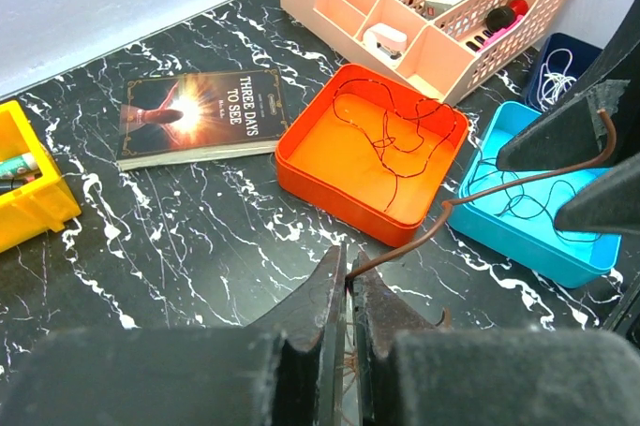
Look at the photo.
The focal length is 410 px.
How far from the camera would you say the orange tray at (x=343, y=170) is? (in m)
0.514 m, roughly.
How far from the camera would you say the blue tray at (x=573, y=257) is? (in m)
0.432 m, roughly.
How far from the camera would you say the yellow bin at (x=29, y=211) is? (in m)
0.390 m, roughly.
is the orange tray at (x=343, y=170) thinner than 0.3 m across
Yes.
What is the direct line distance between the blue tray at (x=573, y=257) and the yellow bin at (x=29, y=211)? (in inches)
Close to 21.9 in.
